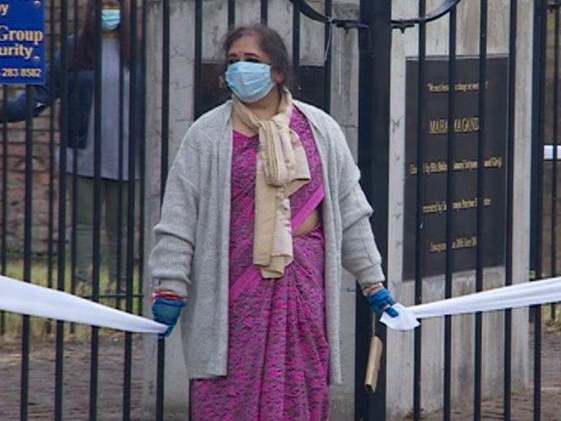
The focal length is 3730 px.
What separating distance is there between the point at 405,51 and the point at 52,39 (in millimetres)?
2120

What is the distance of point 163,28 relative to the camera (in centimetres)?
1278

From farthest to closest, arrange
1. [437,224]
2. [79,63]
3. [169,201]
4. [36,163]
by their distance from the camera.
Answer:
[36,163]
[79,63]
[437,224]
[169,201]

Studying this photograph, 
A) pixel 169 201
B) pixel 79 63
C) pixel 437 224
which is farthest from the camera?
pixel 79 63

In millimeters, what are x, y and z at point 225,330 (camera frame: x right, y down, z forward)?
(-170, 371, 11542)

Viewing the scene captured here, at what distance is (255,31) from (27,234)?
1298 millimetres

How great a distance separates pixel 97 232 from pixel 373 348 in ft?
3.74

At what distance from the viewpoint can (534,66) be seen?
66.2ft

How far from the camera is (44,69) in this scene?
1319 cm

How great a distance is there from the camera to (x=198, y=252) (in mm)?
11583

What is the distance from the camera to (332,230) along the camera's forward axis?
11.8 m

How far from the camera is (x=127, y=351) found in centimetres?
1259

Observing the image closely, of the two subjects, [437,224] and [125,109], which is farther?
[125,109]

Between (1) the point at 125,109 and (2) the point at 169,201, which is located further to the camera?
(1) the point at 125,109

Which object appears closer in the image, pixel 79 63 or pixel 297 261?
pixel 297 261

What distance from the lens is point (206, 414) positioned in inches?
463

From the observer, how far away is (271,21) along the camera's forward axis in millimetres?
15003

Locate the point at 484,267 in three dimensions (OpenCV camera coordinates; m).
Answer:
(0.88, 0.24, 16.04)

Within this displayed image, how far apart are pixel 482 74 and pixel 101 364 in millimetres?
6168

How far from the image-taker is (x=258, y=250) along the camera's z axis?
1149 centimetres

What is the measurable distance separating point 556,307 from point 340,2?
740cm

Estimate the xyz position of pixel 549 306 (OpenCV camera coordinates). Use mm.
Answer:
(1589, 566, 21978)

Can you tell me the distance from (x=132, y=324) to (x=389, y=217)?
2.83 meters
